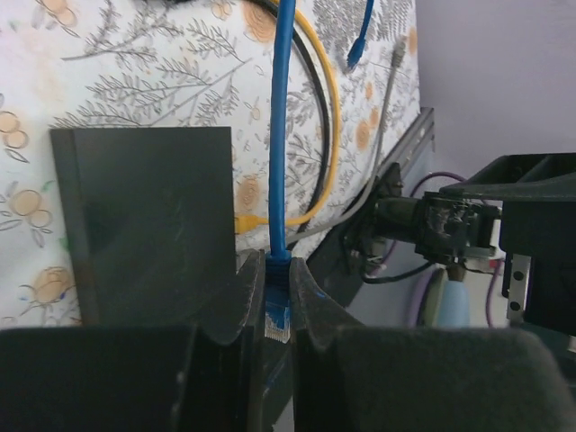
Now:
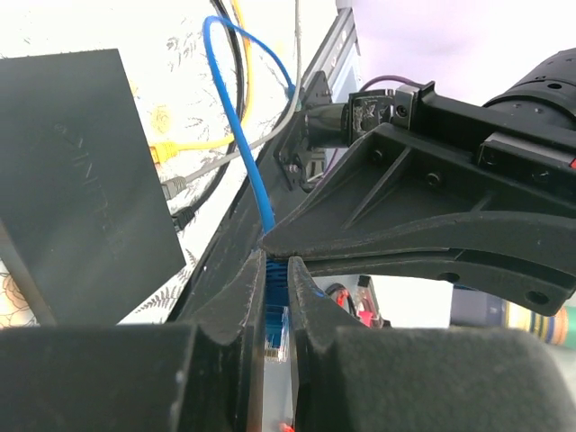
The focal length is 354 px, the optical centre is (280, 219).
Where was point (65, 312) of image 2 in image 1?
hidden
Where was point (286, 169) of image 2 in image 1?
[348, 253]
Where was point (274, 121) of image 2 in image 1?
[346, 206]
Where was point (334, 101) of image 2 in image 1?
[403, 193]
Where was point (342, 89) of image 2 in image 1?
[413, 182]
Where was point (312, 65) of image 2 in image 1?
[389, 156]
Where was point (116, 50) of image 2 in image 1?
[229, 128]
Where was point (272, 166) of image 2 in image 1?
[335, 248]
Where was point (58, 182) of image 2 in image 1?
[150, 241]
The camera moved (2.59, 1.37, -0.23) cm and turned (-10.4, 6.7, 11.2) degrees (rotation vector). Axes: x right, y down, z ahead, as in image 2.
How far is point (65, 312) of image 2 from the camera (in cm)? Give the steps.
Same point in image 1: hidden, so can't triangulate
Depth by eye ≈ 19.5 cm
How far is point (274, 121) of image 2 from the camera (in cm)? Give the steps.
Same point in image 1: (346, 206)
Lens distortion: small
Corrected for the turn = (346, 206) rotated by (10.4, -6.7, -11.2) degrees = (295, 133)
Shift in x = 295 − 274 = 21 px
Pixels from centre = 295 − 280 = 15 px
Depth = (focal length × move right − pixels from centre × move ahead) / shift = (354 × 2.59 − 15 × (-0.23)) / 21 = (916.86 − (-3.45)) / 21 = 920.31 / 21 = 43.8 cm
